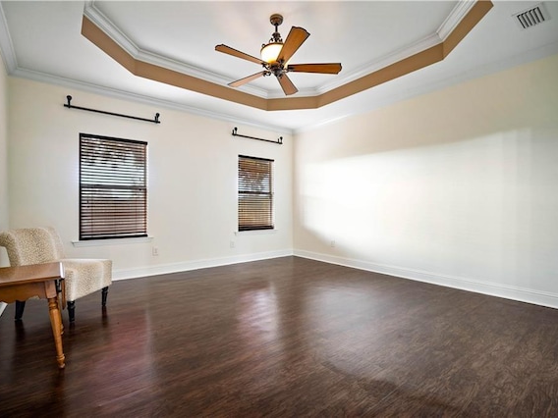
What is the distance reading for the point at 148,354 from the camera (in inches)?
81.3

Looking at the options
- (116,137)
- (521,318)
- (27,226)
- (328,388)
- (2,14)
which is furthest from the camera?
(116,137)

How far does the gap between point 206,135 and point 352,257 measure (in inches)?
131

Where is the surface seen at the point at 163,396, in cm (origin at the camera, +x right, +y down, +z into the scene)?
(-65, 106, 160)

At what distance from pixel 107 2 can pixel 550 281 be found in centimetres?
529

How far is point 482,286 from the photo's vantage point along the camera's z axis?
369 centimetres

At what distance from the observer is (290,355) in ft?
6.83

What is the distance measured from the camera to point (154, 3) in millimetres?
2705

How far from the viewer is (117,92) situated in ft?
13.2

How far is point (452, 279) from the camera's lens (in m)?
3.96

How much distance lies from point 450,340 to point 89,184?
14.5ft

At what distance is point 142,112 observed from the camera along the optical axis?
4.30 meters

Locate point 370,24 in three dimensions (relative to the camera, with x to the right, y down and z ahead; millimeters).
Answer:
(968, -1964, 3123)

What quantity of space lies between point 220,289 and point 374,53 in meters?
3.61

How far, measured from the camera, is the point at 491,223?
3639mm

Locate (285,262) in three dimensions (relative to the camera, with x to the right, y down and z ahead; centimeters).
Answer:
(11, 102, 553)

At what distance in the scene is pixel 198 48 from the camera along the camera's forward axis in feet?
11.5

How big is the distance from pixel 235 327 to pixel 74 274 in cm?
148

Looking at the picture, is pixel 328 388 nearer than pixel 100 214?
Yes

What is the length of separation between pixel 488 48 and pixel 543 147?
4.01ft

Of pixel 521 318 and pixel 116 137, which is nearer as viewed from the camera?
pixel 521 318

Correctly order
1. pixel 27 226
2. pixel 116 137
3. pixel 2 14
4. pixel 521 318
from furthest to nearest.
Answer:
pixel 116 137 > pixel 27 226 > pixel 521 318 > pixel 2 14

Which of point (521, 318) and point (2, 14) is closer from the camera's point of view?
point (2, 14)
